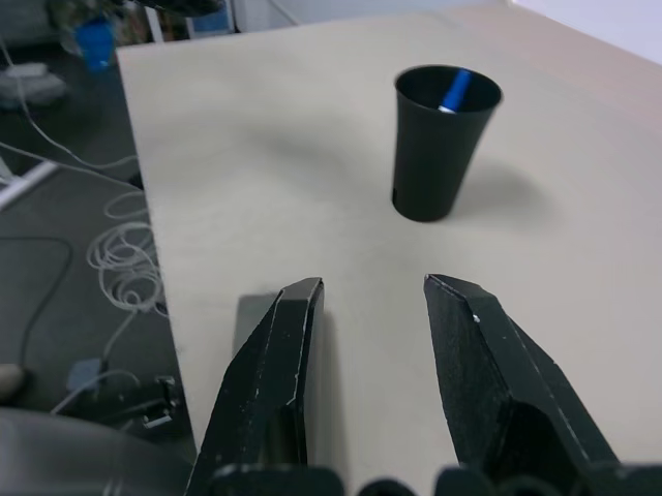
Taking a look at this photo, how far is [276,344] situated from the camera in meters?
0.070

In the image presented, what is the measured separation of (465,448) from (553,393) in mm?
21

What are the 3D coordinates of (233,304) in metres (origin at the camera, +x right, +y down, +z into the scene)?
(-0.065, 0.038, 0.283)

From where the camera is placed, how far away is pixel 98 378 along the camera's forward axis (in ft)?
3.011

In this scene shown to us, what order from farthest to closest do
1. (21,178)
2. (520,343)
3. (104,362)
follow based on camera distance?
(21,178) → (104,362) → (520,343)

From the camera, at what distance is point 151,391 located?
81.5cm

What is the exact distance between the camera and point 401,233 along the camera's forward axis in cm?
33.4

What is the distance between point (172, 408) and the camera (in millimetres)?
849

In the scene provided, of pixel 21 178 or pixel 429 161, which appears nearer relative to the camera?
pixel 429 161

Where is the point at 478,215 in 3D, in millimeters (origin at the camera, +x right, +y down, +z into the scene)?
(131, -30, 350)

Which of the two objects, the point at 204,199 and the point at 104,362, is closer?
the point at 204,199

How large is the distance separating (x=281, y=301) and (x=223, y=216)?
280 millimetres

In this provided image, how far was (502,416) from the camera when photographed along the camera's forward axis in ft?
0.205

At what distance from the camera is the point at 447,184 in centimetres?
31.5

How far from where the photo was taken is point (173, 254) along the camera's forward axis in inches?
12.43

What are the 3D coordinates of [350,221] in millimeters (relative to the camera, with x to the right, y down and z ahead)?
(20, -24, 344)

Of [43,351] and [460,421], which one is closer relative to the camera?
[460,421]

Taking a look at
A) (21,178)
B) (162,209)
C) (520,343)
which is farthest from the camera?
(21,178)

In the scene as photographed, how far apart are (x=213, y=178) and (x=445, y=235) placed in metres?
0.217

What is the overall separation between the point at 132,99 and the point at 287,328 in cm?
50.0

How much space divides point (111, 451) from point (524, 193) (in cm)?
48.2

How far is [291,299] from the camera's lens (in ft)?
0.268
